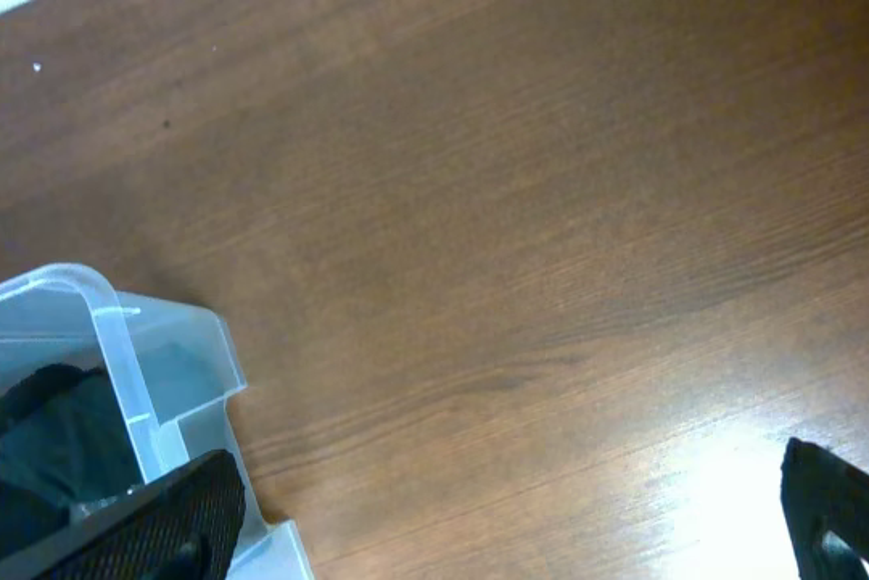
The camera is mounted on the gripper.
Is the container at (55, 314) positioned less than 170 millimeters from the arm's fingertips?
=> No
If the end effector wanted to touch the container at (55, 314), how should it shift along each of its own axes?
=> 259 millimeters left, 71 millimeters down and 199 millimeters forward
